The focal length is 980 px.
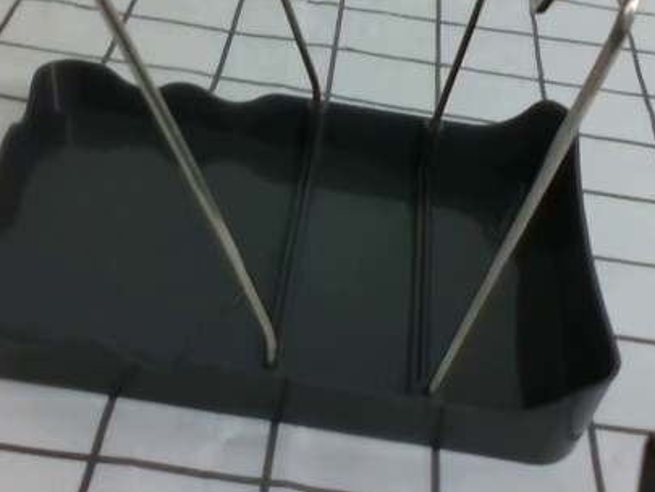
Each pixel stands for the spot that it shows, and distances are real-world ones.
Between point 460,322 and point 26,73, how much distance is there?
0.216 metres

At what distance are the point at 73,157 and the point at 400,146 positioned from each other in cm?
13.1

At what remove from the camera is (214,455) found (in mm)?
295

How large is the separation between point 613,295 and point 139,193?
0.184 m

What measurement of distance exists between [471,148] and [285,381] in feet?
0.512

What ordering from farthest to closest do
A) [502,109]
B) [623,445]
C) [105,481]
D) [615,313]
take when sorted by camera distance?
[502,109], [615,313], [623,445], [105,481]

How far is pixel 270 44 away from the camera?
466mm

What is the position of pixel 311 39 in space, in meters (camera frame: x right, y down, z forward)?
(-0.008, -0.100, 0.473)

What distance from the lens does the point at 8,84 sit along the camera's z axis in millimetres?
413

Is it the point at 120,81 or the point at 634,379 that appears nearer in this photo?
the point at 634,379

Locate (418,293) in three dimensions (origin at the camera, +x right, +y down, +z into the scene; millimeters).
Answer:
(33, 17, 355)

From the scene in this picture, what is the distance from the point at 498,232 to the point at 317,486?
14.0cm

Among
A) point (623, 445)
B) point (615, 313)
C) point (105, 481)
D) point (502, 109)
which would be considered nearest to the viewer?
point (105, 481)

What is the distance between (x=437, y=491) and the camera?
0.298 m

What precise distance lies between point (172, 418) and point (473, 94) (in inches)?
9.18

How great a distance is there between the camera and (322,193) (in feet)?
1.274

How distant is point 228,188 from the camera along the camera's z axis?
383 mm

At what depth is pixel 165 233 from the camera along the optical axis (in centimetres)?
36.0

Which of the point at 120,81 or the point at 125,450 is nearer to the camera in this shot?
the point at 125,450

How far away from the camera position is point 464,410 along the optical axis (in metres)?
0.292

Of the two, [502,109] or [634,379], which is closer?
[634,379]

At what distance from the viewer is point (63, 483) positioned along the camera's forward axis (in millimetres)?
281

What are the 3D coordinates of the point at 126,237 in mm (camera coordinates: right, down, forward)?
(-73, -3, 355)
